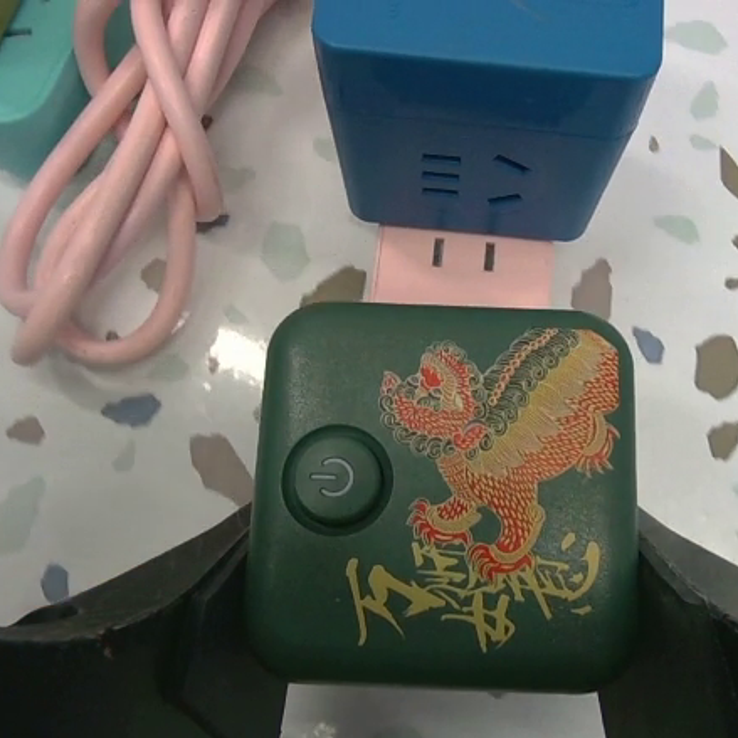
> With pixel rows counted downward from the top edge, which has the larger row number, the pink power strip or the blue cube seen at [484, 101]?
The pink power strip
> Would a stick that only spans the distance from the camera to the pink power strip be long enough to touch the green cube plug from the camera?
Yes
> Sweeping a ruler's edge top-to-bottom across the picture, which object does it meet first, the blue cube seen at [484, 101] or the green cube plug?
The blue cube
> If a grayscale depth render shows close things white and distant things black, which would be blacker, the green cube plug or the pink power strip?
The pink power strip
